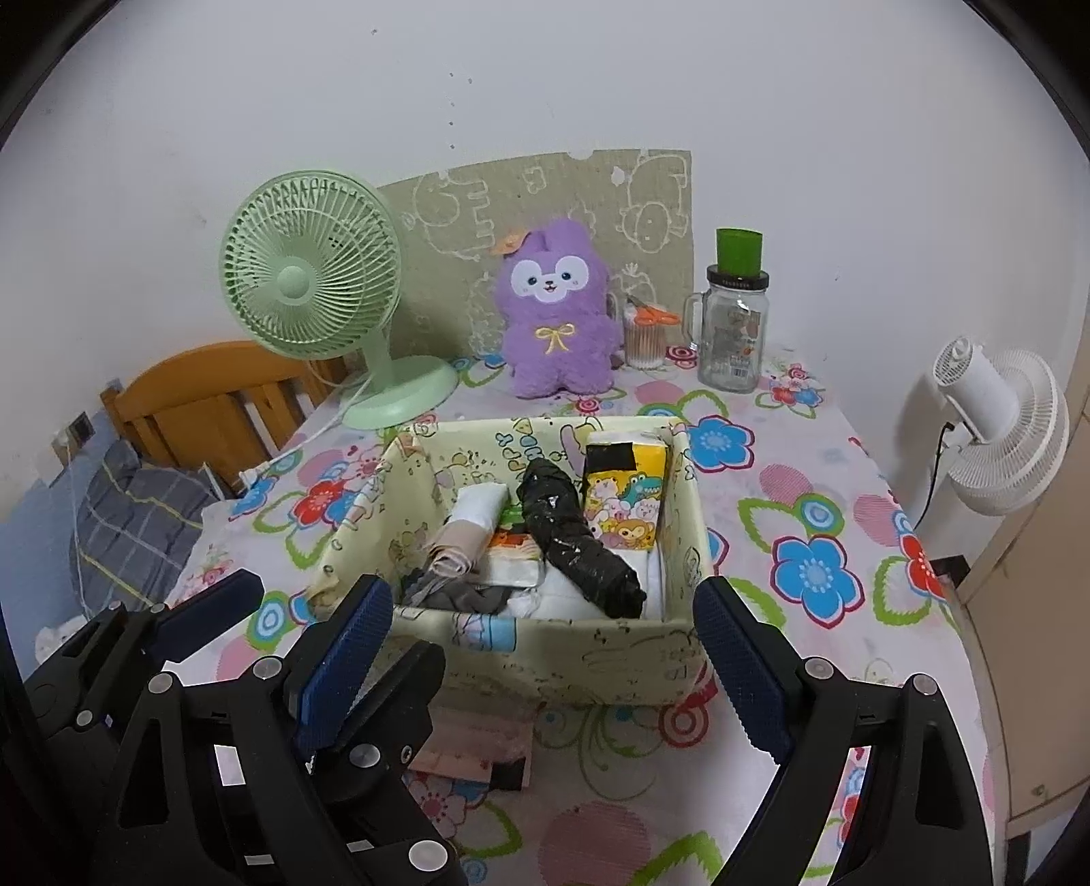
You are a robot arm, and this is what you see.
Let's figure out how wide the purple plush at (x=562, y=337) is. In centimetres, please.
Best guess: 12.2 centimetres.
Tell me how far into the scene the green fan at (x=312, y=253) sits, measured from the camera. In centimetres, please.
I'd estimate 31.6 centimetres.
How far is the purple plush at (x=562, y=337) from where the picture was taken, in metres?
The purple plush at (x=562, y=337) sits about 0.451 metres away.
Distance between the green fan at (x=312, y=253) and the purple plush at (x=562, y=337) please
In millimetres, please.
281 millimetres or so.
